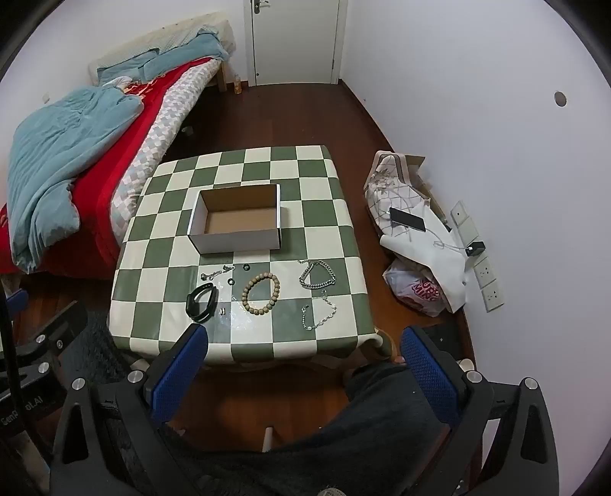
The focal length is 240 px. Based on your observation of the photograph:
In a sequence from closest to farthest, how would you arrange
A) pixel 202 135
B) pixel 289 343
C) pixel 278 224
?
1. pixel 289 343
2. pixel 278 224
3. pixel 202 135

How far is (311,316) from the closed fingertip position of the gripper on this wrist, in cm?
29.9

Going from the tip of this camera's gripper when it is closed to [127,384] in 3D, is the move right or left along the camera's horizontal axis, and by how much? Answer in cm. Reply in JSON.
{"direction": "left", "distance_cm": 6.2}

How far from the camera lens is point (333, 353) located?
0.413 metres

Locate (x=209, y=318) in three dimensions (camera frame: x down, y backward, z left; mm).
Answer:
(111, -409, 178)

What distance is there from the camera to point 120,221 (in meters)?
0.528

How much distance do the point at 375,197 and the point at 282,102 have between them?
1.473 m

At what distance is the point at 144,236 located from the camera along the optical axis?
0.490 meters

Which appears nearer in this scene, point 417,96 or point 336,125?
point 417,96

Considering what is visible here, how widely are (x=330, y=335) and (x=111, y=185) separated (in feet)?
2.456

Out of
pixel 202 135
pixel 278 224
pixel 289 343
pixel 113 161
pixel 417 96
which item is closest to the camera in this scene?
pixel 289 343

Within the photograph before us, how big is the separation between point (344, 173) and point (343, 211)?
82.2 centimetres

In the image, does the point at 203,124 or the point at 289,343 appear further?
the point at 203,124

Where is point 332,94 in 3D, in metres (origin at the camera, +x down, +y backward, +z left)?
(-1.594, -1.859, -0.273)

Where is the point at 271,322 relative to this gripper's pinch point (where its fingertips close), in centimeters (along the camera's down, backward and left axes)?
(7.8, -28.2, 6.0)

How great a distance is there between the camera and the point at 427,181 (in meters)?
0.993

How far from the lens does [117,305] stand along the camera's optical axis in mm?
400

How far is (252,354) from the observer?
386mm

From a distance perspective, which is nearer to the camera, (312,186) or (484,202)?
(312,186)

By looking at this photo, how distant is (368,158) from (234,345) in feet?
4.452

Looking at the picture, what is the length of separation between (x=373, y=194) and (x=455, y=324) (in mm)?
655

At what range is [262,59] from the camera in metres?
1.665

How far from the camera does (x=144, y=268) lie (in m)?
0.449

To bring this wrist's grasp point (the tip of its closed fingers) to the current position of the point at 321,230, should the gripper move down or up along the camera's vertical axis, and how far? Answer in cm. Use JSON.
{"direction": "up", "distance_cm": 10.0}

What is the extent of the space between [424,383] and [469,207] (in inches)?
36.01

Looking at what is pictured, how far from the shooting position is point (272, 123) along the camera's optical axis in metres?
1.521

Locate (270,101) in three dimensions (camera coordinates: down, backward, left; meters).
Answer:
(-1.390, -1.724, 0.296)
